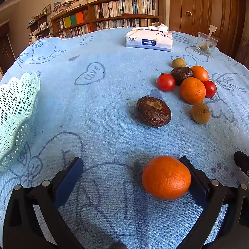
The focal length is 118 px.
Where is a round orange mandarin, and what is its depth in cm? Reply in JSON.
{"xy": [166, 178], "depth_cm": 7.0}
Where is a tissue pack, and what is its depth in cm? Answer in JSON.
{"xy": [150, 41], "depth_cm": 24.8}
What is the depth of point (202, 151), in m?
0.11
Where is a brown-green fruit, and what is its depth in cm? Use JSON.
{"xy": [200, 113], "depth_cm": 12.1}
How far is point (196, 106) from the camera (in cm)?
12.6
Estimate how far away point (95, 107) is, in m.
0.15
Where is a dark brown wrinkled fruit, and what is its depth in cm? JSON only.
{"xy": [154, 114], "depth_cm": 11.6}
